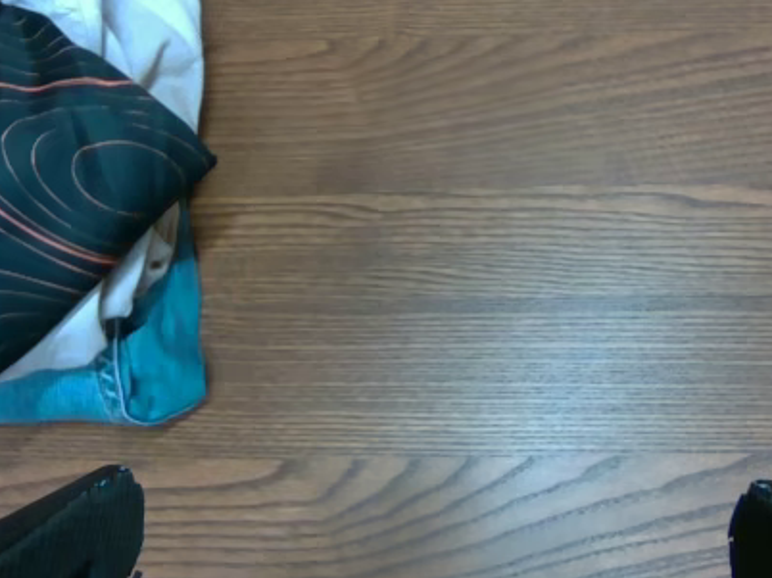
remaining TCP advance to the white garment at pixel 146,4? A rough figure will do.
Looks like 34cm.

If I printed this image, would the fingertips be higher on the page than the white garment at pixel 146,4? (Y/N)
N.

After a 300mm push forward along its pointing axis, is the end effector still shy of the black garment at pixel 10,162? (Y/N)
N

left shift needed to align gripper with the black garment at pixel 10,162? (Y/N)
Y

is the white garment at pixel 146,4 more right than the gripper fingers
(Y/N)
N

